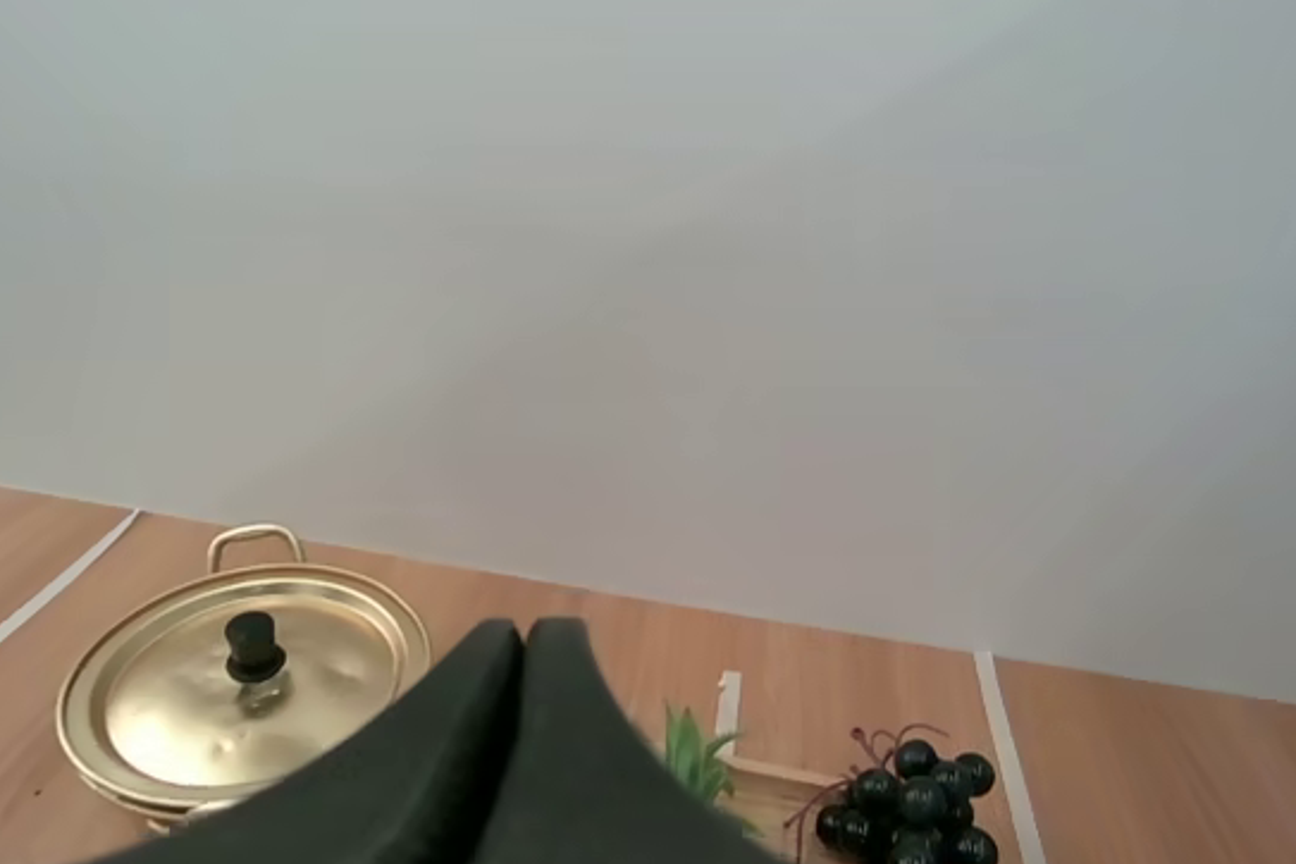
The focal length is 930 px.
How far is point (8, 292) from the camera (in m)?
0.624
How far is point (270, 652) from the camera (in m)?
0.446
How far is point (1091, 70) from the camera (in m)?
0.454
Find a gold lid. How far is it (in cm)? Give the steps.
Pixel: (249, 671)
Opposite edges: (105, 793), (355, 575)
Size in pixels = √((355 - 105)² + (793 - 575)²) = 332 px
Physical size ≈ 16.5 cm
Distance = focal length · physical size / size in pixels = 930 · 16.5 / 332 = 46.2 cm
